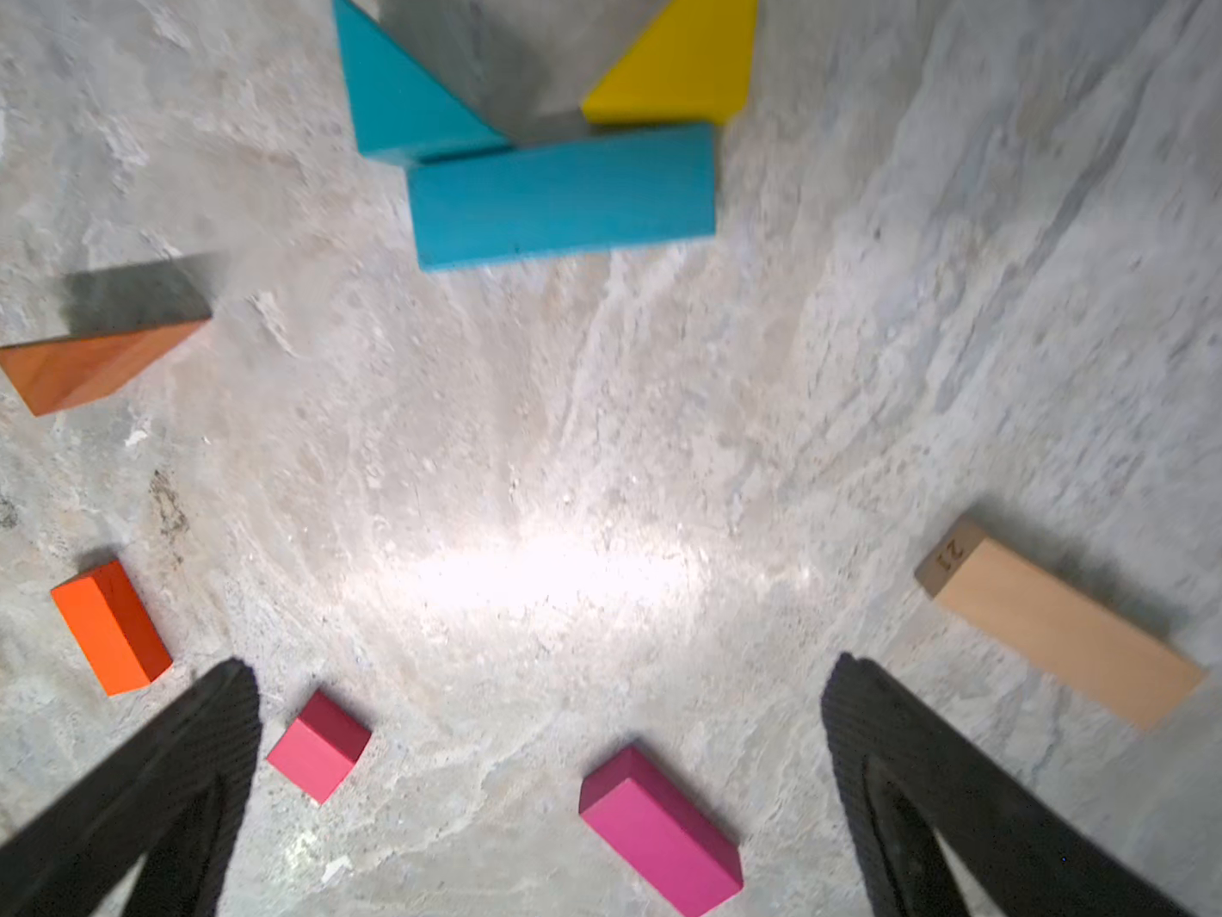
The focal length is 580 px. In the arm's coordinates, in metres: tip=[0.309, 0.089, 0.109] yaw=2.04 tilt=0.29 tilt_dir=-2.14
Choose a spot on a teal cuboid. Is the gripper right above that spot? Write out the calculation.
Teal cuboid: pixel (564, 204)
Where the gripper would land: (586, 485)
Offset right in the picture ≈ -0.007 m
Offset up in the picture ≈ 0.085 m
Picture right, in the arm's axes = (cos(yaw), sin(yaw)) = (cos(2.04), sin(2.04)) = (-0.452, 0.892)
Picture up, in the arm's axes = (-sin(yaw), cos(yaw)) = (-0.892, -0.452)
Move = offset right × picture right + offset up × picture up = -0.007 × (-0.452, 0.892) + 0.085 × (-0.892, -0.452) = (-0.073, -0.045) m
Goal = tip + move = (0.309, 0.089) + (-0.073, -0.045) = (0.236, 0.044) m
Distance to move = √((-0.073)² + (-0.045)²) = 0.086 m
Lined up (within 0.02 m)? 0.086 ≥ 0.02, so no
